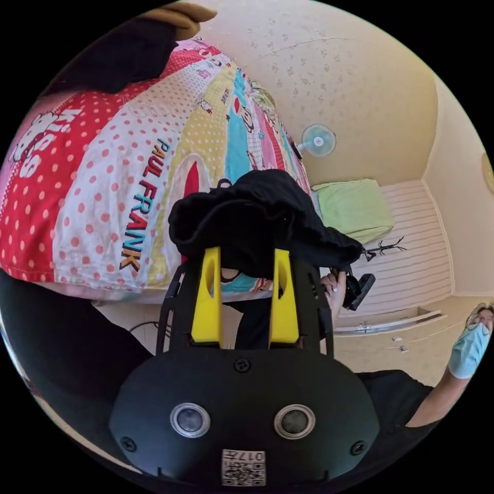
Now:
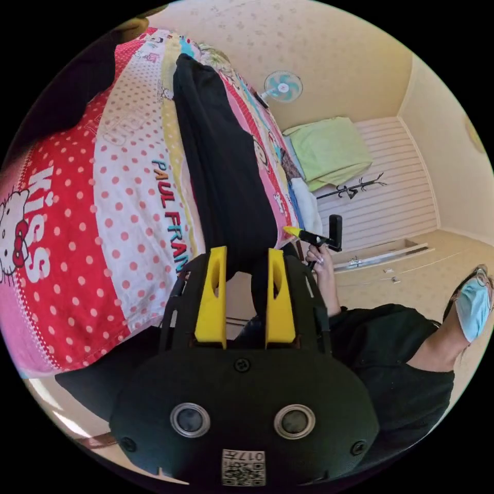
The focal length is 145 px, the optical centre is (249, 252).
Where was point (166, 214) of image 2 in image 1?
[141, 182]
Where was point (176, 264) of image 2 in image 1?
[126, 238]
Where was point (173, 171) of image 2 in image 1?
[174, 156]
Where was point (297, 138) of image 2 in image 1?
[324, 194]
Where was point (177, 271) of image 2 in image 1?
[124, 247]
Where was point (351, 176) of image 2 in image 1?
[371, 239]
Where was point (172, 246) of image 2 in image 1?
[130, 215]
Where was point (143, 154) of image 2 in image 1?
[153, 131]
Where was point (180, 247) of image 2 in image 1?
[138, 221]
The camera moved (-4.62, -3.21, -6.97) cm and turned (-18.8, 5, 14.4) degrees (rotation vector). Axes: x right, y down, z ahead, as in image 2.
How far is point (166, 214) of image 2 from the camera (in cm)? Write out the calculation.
In image 1: (141, 182)
Lens distortion: too large to triangulate
Depth ≈ 15.5 cm
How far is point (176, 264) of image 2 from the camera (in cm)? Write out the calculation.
In image 1: (126, 238)
Lens distortion: too large to triangulate
Depth ≈ 16.8 cm
